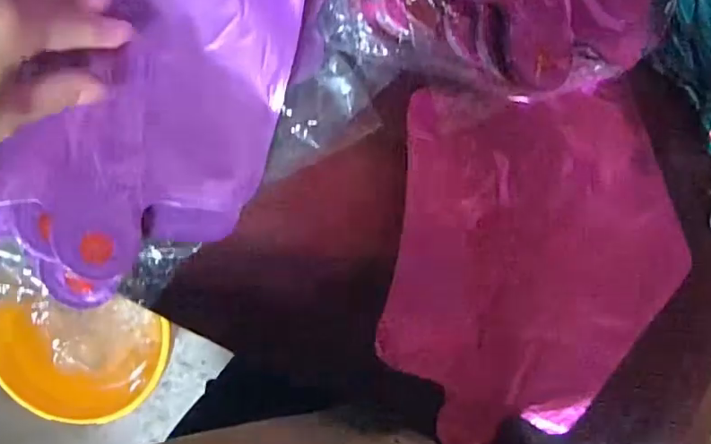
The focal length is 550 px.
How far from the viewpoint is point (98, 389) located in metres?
0.67

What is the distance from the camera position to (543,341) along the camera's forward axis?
33.9cm

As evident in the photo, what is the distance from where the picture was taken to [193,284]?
31.1cm

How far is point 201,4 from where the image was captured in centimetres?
25.5

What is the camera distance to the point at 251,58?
10.25 inches

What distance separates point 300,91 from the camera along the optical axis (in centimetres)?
29.7

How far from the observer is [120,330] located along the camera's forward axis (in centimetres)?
71.6

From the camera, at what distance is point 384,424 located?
32.5 centimetres

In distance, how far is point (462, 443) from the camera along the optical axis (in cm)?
33.3
